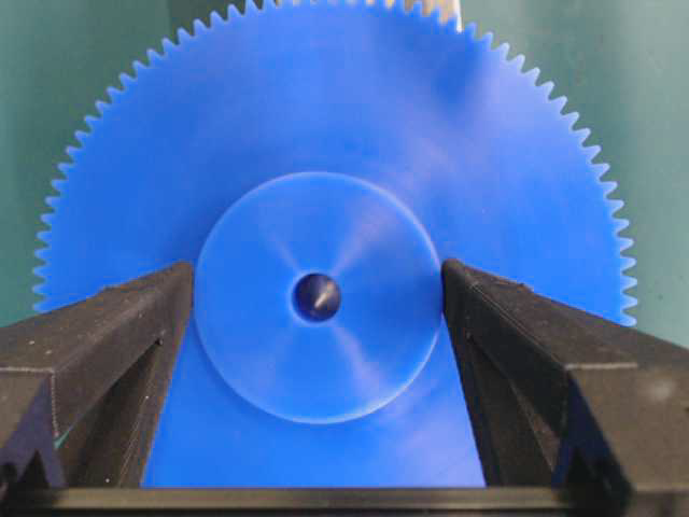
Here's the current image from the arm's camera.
The camera sees pixel column 110, row 329 at a depth of 11 cm.
Pixel column 93, row 103 lies at roughly 26 cm from the camera.
The straight-line distance between pixel column 159, row 393 and pixel column 110, row 329 is 3 cm.
